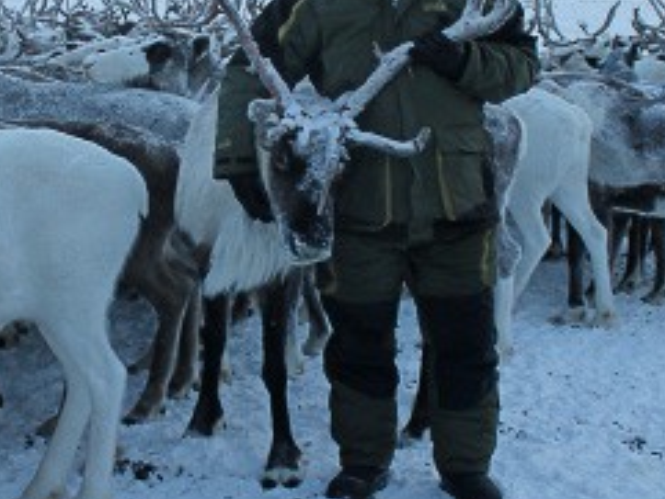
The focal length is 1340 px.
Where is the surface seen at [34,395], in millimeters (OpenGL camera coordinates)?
(-1419, -703, -6375)

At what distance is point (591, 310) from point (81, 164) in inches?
189

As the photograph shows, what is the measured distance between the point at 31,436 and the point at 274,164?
1.76m

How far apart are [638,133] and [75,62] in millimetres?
5428

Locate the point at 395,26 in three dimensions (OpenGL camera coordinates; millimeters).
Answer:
(235, 828, -5005)

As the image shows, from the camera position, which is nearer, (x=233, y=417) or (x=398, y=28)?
(x=398, y=28)

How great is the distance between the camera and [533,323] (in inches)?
346

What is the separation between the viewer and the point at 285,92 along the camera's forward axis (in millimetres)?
4979

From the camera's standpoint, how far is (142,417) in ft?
19.8

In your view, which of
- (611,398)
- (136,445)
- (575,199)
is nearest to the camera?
(136,445)

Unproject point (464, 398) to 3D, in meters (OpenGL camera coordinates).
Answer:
(0.48, -0.54, -5.14)

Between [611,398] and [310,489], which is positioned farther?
[611,398]

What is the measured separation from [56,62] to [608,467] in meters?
7.77

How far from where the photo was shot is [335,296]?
5.14 m

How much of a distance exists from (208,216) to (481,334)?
55.1 inches

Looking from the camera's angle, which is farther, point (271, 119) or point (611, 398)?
point (611, 398)

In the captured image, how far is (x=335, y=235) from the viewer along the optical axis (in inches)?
200

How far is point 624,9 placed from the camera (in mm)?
47723

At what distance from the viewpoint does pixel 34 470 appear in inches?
212

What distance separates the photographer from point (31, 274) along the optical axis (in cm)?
488

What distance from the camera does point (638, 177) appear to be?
9.26m

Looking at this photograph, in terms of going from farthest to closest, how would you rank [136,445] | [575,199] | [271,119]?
[575,199] > [136,445] > [271,119]

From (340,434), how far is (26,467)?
4.18 feet
